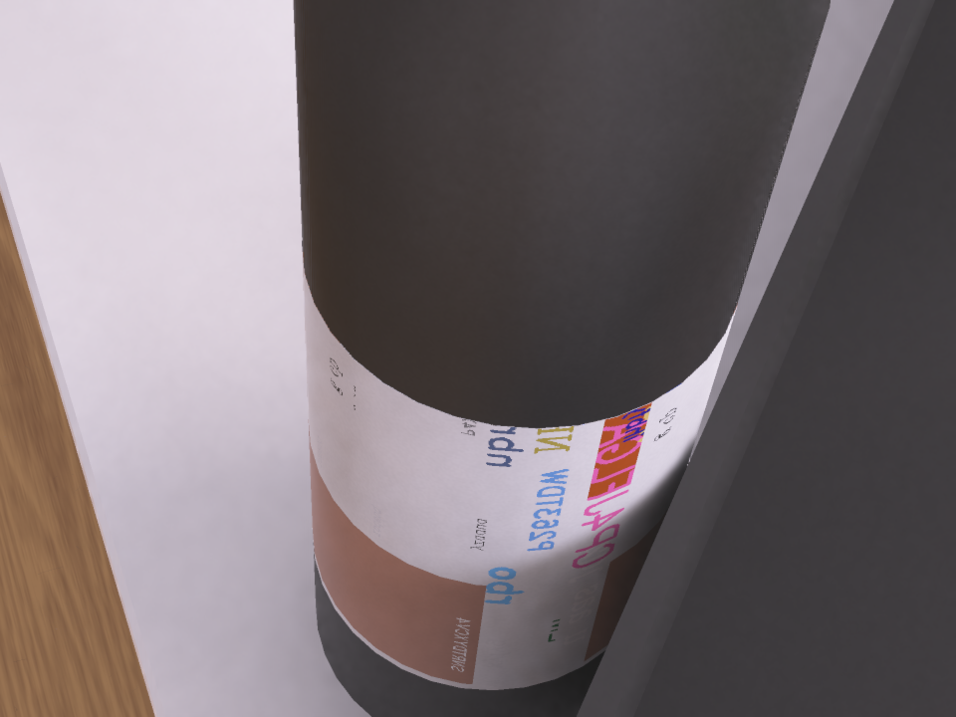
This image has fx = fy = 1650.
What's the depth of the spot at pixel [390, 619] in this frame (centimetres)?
about 38.3 cm
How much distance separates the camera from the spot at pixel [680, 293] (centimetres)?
about 28.3 cm
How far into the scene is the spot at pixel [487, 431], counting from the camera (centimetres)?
about 30.7 cm
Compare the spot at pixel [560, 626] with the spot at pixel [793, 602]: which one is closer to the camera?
the spot at pixel [560, 626]
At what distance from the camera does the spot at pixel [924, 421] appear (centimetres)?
about 49.8 cm
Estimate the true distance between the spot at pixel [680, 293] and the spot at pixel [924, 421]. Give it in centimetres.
about 23.9 cm
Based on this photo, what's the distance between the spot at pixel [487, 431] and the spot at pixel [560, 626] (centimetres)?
about 8.6 cm
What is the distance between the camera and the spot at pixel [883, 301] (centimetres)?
about 52.4 cm
